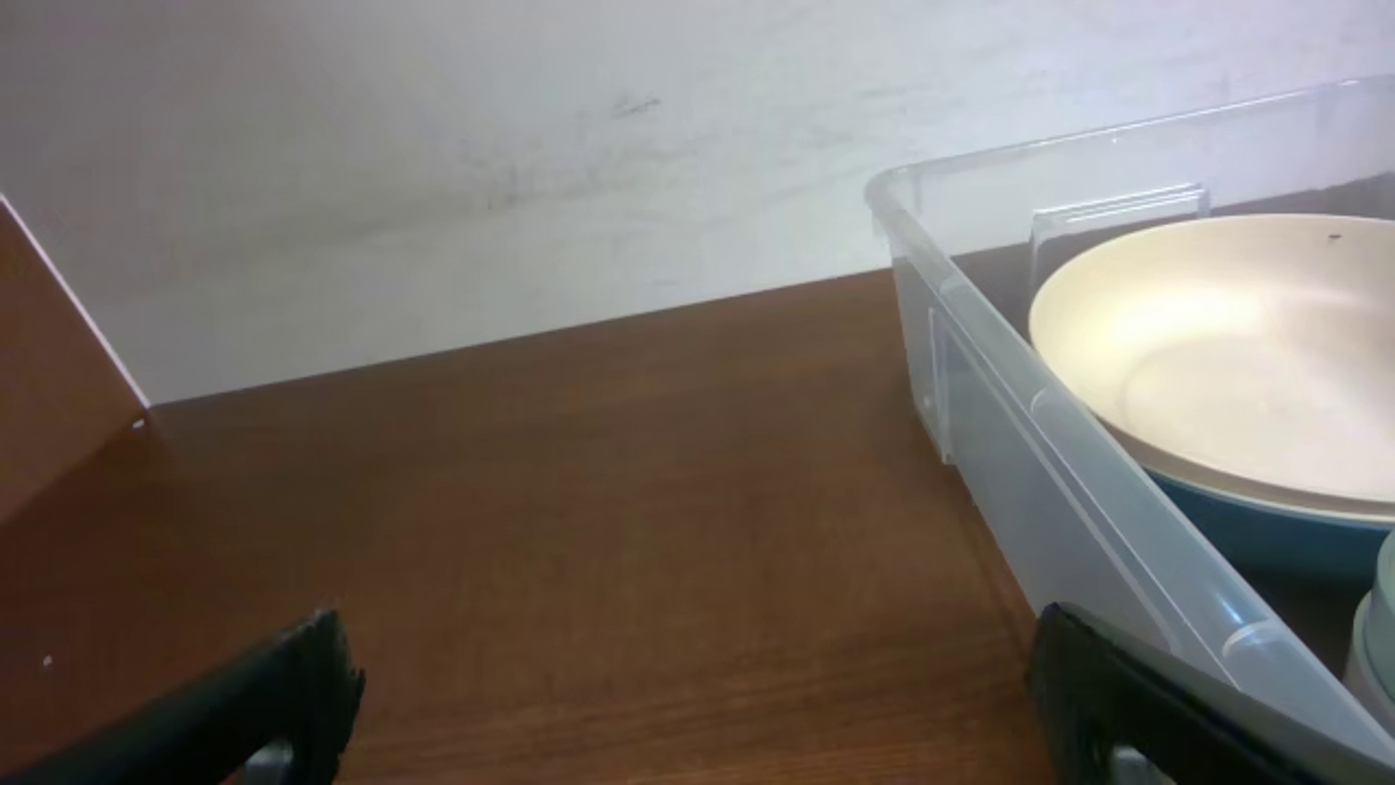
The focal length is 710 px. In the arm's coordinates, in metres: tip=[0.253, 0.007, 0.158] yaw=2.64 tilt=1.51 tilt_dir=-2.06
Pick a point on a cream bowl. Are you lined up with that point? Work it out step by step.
Cream bowl: at (1243, 347)
Where the gripper would land if lowered straight down: below the picture
Offset right in the picture ≈ 0.255 m
Offset up in the picture ≈ 0.255 m
Picture right, in the arm's axes = (cos(yaw), sin(yaw)) = (cos(2.64), sin(2.64)) = (-0.877, 0.481)
Picture up, in the arm's axes = (-sin(yaw), cos(yaw)) = (-0.481, -0.877)
Move = offset right · picture right + offset up · picture up = 0.255 · (-0.877, 0.481) + 0.255 · (-0.481, -0.877) = (-0.346, -0.101) m
Goal = tip + move = (0.253, 0.007) + (-0.346, -0.101) = (-0.093, -0.094) m
Length of the move = √((-0.346)² + (-0.101)²) = 0.360 m
Lined up (within 0.02 m)? 0.360 ≥ 0.02, so no
